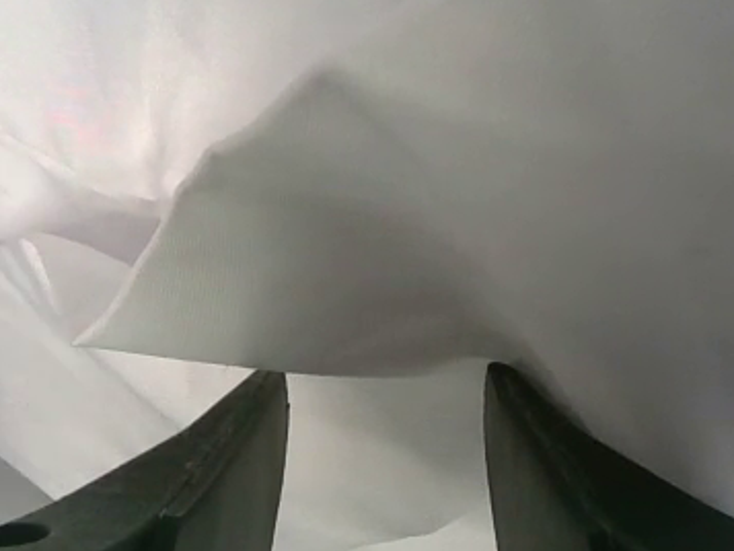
Input: What is the range offset of the point at 469,157 behind the point at 572,547?
Output: 45 millimetres
Input: From this vantage point, how far off is the point at 249,408?
Output: 119 millimetres
Input: Determine whether the point at 188,512 or the point at 683,134 is closer to the camera.
Output: the point at 188,512
Input: depth of the point at 149,500
Output: 85 millimetres
Input: Quick check: how far is the point at 249,408 from the point at 188,512?
Output: 37 millimetres
